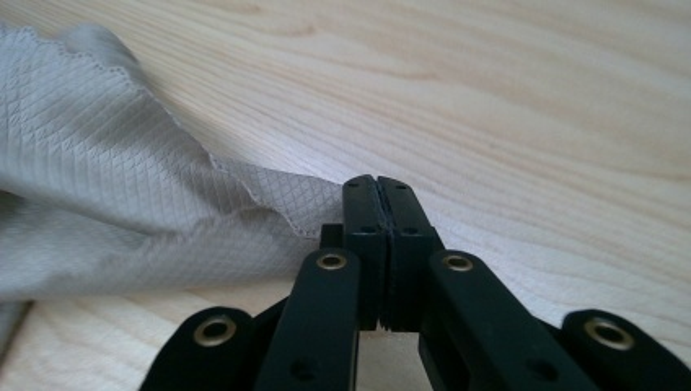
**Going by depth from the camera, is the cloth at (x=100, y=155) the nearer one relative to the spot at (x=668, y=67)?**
Yes.

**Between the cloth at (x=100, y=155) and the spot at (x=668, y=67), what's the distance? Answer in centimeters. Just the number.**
23.1

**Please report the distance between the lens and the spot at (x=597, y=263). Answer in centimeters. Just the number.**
12.4

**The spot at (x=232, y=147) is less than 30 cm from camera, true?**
Yes.

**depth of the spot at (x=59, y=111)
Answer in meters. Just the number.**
0.088

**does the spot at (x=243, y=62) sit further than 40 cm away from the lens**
No.

